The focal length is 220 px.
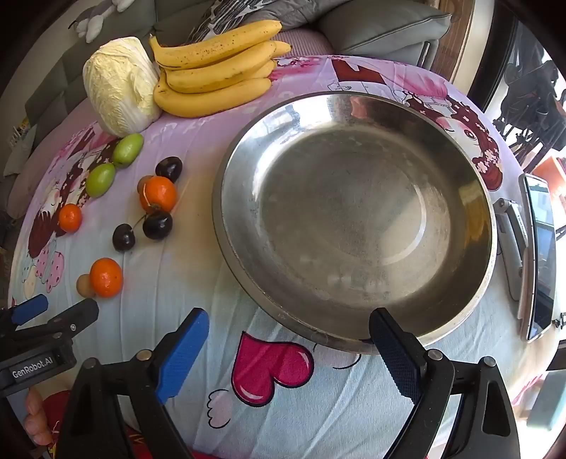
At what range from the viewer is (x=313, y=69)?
273 mm

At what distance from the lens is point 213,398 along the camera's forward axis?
0.397ft

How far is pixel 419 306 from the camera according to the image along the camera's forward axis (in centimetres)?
13.4

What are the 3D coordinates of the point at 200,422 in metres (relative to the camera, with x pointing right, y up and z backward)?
(-0.065, -0.130, -0.114)

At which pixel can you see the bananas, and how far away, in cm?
(216, 67), 19.7 cm

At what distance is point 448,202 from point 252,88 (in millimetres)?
277

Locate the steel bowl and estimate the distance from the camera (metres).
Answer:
[241, 247], 0.141 metres

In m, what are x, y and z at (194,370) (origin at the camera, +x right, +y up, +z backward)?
(-0.067, -0.089, -0.130)

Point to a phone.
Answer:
(539,258)

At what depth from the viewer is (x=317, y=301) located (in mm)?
144

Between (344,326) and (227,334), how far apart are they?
0.257 feet

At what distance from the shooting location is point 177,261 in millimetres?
165

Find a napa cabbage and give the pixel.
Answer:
(120, 88)

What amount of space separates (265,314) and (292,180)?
116mm

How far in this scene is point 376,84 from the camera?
0.806 ft

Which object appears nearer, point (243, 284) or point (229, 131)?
point (243, 284)

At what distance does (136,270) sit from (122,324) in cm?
5.3

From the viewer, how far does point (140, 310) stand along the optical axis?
151mm

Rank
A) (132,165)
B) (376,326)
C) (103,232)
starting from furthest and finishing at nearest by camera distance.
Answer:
(132,165)
(103,232)
(376,326)

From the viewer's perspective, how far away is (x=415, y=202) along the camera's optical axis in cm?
16.9
